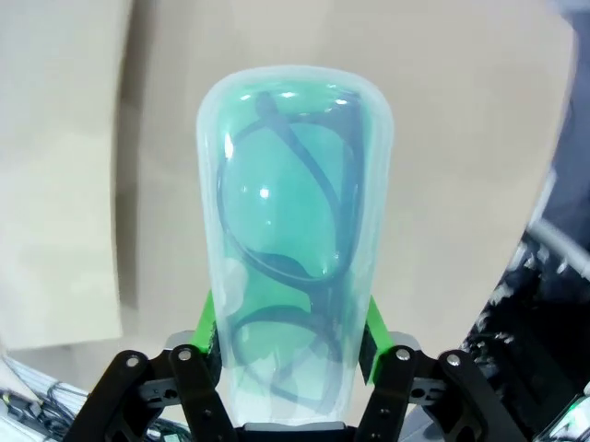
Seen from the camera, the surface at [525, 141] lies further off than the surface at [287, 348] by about 131 millimeters.
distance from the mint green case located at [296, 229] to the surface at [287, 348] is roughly 48 millimeters
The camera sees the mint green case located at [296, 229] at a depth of 112 millimeters.
